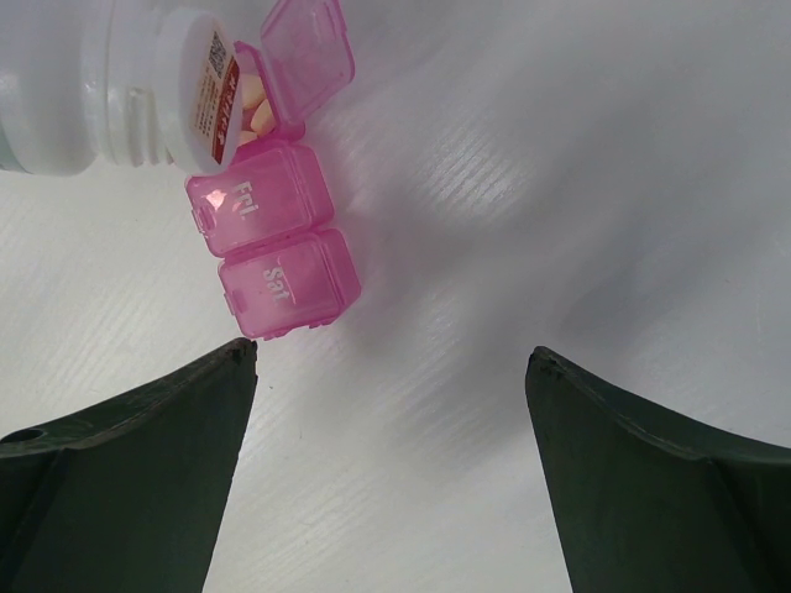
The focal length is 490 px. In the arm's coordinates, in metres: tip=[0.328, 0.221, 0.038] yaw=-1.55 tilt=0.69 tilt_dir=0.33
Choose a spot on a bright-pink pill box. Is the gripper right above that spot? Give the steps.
Bright-pink pill box: at (287, 272)
Where the gripper would land: (404, 334)
Offset right in the image: about -0.032 m
Offset up in the image: about 0.024 m
Image right, in the arm's axes = (cos(yaw), sin(yaw)) = (cos(-1.55), sin(-1.55)) = (0.021, -1.000)
Image up, in the arm's axes = (-sin(yaw), cos(yaw)) = (1.000, 0.021)
Move = offset right * image right + offset up * image up = -0.032 * (0.021, -1.000) + 0.024 * (1.000, 0.021) = (0.023, 0.033) m
New position = tip + move = (0.328, 0.221) + (0.023, 0.033) = (0.351, 0.254) m
Length of the move = sqrt(0.023^2 + 0.033^2) = 0.040 m
Lined up (within 0.02 m)? 0.040 >= 0.02, so no
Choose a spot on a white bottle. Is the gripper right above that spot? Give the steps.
White bottle: at (130, 83)
Where the gripper would land: (404, 334)
Offset right in the image: about -0.045 m
Offset up in the image: about 0.071 m
Image right, in the arm's axes = (cos(yaw), sin(yaw)) = (cos(-1.55), sin(-1.55)) = (0.021, -1.000)
Image up, in the arm's axes = (-sin(yaw), cos(yaw)) = (1.000, 0.021)
Move = offset right * image right + offset up * image up = -0.045 * (0.021, -1.000) + 0.071 * (1.000, 0.021) = (0.070, 0.046) m
New position = tip + move = (0.328, 0.221) + (0.070, 0.046) = (0.398, 0.267) m
Length of the move = sqrt(0.070^2 + 0.046^2) = 0.084 m
Lined up (within 0.02 m)? 0.084 >= 0.02, so no
